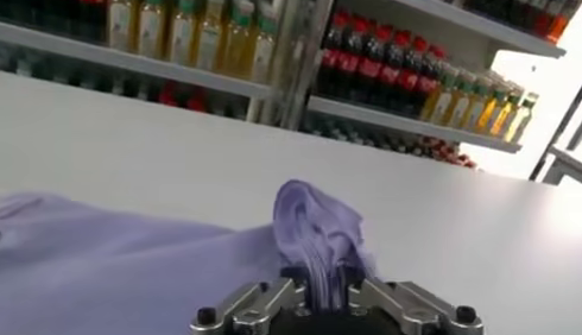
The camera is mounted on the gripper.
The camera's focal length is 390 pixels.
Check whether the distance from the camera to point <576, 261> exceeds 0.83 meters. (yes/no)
no
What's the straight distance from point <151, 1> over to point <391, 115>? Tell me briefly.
~0.7 meters
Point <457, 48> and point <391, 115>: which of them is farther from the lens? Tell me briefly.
Point <457, 48> is farther.
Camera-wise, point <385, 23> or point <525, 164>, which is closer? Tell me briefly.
Point <385, 23>, by the look of it.
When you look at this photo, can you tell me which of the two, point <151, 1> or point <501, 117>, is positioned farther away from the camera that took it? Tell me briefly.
Point <501, 117> is further.
